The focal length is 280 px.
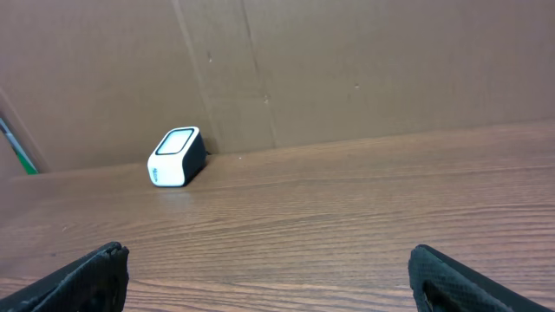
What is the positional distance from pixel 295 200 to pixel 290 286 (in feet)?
0.535

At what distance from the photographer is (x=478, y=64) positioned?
502 millimetres

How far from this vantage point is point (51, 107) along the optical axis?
30.63 inches

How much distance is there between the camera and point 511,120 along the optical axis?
1.744 ft

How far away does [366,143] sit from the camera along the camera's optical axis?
588 mm

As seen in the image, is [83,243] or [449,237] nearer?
[449,237]

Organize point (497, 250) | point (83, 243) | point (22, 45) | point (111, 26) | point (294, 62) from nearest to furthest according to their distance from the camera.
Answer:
point (497, 250), point (83, 243), point (294, 62), point (111, 26), point (22, 45)

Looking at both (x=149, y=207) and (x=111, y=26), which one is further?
(x=111, y=26)

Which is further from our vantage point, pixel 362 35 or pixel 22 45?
pixel 22 45

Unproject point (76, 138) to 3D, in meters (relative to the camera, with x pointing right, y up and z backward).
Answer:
(-0.574, 0.048, -0.808)

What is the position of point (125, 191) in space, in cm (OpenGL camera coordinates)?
(-33.3, -8.1, -62.2)

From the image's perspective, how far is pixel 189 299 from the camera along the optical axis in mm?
321

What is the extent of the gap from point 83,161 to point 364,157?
2.658 feet

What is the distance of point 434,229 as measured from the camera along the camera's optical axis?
0.339 metres

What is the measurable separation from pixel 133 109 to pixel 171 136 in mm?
168

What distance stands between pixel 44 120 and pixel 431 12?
3.294 ft

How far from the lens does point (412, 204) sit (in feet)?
1.271

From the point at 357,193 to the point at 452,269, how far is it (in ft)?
1.224

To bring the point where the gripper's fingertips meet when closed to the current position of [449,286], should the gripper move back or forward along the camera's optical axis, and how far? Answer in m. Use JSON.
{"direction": "back", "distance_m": 0.021}

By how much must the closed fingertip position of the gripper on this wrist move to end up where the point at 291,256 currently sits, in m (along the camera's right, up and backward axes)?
(0.021, -0.092, -0.253)

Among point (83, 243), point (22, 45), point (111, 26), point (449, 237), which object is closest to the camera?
point (449, 237)

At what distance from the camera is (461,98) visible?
0.533 metres

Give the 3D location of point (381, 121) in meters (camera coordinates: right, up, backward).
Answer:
(0.222, 0.069, -0.587)

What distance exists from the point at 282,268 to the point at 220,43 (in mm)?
463

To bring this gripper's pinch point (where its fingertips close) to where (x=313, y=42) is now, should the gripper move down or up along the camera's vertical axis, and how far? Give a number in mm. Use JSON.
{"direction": "up", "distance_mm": 254}

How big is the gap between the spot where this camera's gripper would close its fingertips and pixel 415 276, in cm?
4.6

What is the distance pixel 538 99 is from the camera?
50.7 cm
